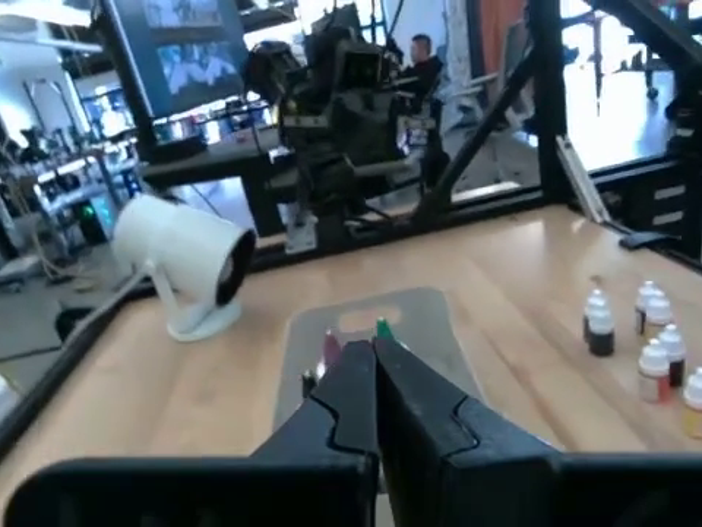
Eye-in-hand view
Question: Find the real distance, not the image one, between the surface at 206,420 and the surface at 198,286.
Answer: 17.6 cm

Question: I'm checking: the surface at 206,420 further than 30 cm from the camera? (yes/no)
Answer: yes

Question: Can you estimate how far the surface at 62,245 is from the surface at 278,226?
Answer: 349.7 cm

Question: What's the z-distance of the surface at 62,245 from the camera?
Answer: 383.1 cm

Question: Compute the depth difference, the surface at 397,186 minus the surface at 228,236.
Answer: 42.6 cm

